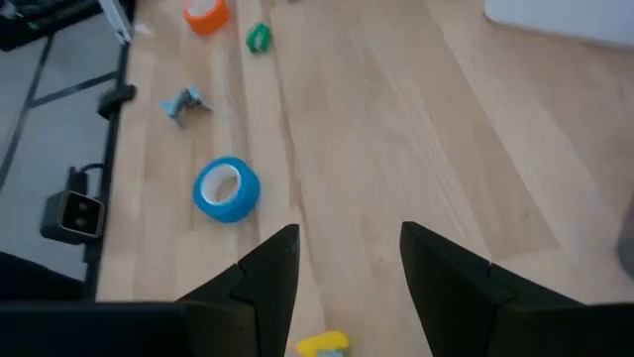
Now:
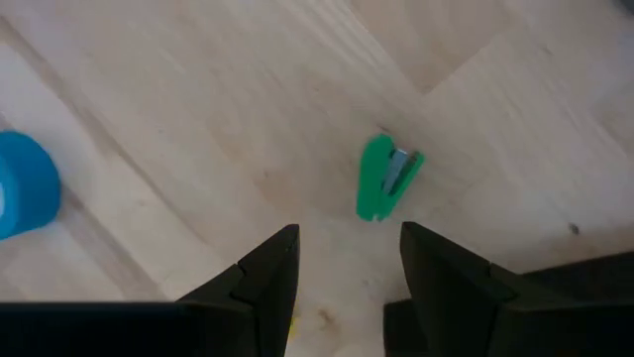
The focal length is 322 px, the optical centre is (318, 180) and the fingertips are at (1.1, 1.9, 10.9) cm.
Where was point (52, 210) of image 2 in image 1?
[240, 216]
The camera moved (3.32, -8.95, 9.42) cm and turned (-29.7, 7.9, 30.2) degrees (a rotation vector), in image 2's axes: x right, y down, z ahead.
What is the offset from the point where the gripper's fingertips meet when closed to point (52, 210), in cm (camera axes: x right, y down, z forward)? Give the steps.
Match in image 1: (240, 216)
Lens distortion: small
Without the rotation = (240, 216) rotated by (29.7, -7.9, -30.2) degrees = (173, 100)
Disparity in x = 173 - 52 = 121 px
Pixels from centre = 173 - 318 = -145 px
Depth = (focal length * move right - pixels from centre * move ahead) / disparity = (322 * 3.32 - (-145) * 9.42) / 121 = (1069.04 - (-1365.9)) / 121 = 2434.94 / 121 = 20.1 cm
Right of the camera: about -16.9 cm
Down from the camera: about 2.0 cm
Offset = (right, down, depth) - fingertips = (-16.9, 2.0, 20.1) - (1.1, 1.9, 10.9) = (-18.0, 0.1, 9.2) cm
Is that point where the fingertips would close? no
